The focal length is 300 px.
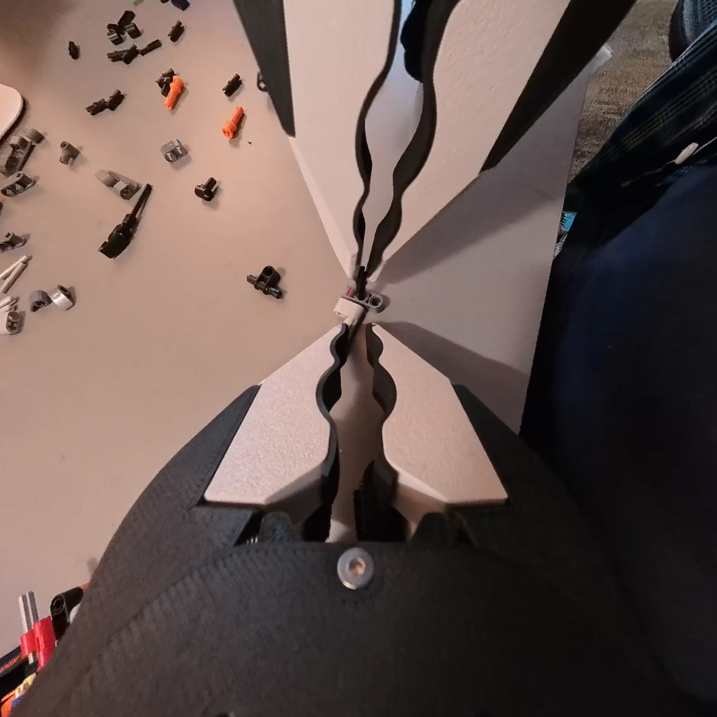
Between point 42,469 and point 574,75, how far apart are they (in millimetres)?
284

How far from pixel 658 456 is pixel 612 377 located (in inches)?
1.24

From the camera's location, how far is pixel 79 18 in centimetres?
27.7

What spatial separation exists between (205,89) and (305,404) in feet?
0.911

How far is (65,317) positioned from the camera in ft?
0.638

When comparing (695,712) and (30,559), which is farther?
(30,559)

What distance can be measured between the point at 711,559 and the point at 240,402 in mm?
138

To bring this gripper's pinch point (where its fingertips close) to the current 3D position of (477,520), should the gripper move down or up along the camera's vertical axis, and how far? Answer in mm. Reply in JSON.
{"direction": "down", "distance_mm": 48}

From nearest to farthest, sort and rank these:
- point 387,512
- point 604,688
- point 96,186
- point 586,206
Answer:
point 604,688 → point 387,512 → point 96,186 → point 586,206

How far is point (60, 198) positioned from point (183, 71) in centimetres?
13.6

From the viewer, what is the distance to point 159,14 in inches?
10.21

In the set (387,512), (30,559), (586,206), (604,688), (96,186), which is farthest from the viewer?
(586,206)

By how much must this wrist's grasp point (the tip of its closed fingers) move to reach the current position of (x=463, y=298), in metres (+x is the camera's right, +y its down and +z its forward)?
(0.055, -0.016, 0.006)

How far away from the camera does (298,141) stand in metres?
0.090

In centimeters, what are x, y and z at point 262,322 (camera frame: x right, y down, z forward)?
(-5.5, -2.1, 17.3)

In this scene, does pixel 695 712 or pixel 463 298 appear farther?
pixel 463 298

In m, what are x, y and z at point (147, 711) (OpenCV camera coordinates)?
(-0.026, 0.043, 0.036)

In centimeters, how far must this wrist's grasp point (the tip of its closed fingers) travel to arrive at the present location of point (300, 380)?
6.2

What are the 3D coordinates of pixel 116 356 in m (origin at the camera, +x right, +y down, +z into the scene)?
(-0.146, -0.001, 0.181)

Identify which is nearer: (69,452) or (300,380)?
(300,380)

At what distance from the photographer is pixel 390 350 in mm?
112

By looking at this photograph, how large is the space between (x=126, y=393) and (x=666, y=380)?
0.248m

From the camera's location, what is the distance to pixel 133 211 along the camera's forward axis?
201 mm

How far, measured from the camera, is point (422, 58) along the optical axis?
0.079m

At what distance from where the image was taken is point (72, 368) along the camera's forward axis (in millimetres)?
184

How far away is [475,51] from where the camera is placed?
2.85 inches

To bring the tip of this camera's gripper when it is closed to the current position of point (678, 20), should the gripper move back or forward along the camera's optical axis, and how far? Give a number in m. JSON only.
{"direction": "forward", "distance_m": 0.028}
